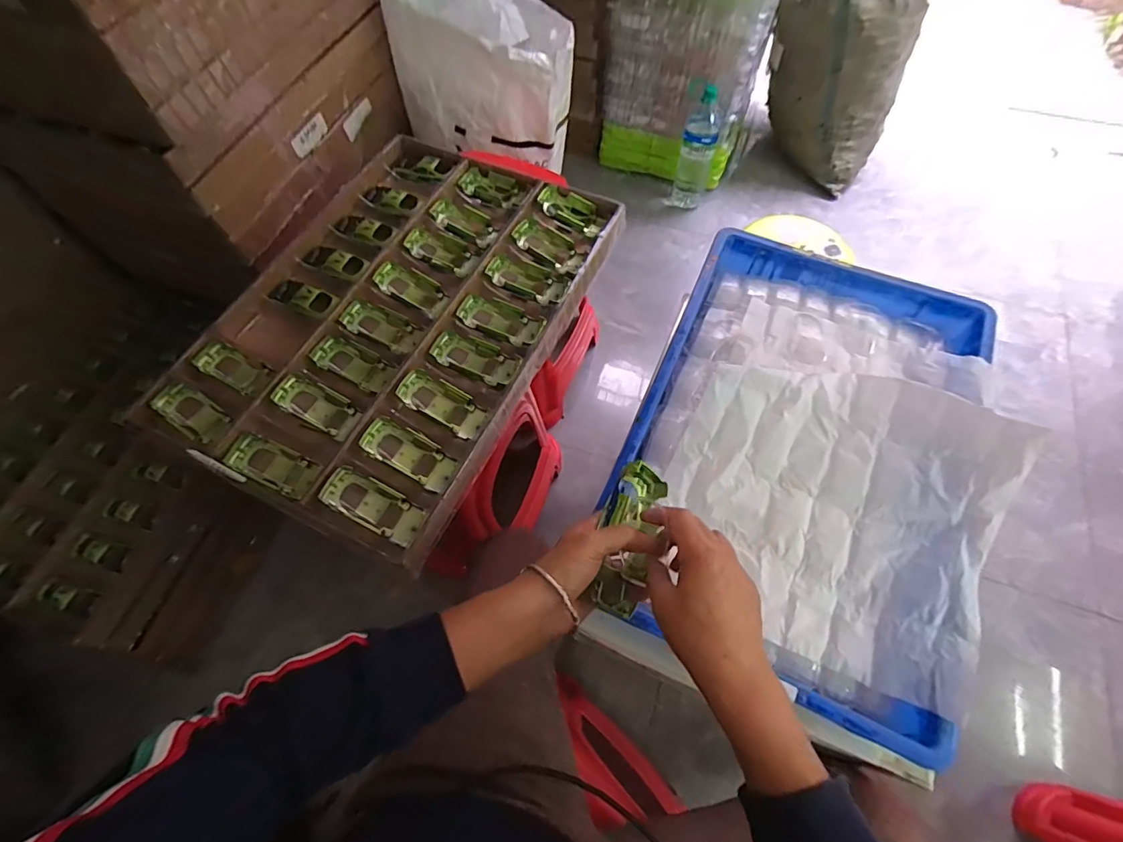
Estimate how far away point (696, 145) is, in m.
1.37
